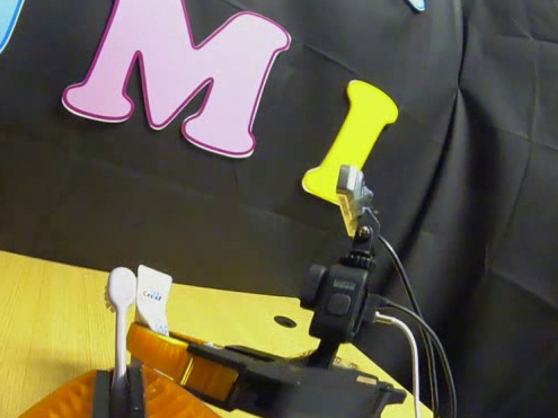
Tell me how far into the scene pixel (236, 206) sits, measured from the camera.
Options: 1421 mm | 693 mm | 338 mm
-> 693 mm
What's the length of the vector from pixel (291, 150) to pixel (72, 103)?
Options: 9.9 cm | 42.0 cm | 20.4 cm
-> 42.0 cm
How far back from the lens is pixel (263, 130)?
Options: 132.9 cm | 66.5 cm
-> 66.5 cm
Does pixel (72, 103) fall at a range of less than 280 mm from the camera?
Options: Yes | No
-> No
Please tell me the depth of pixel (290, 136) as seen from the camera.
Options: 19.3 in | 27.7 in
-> 27.7 in
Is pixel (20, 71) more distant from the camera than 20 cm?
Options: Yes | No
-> Yes
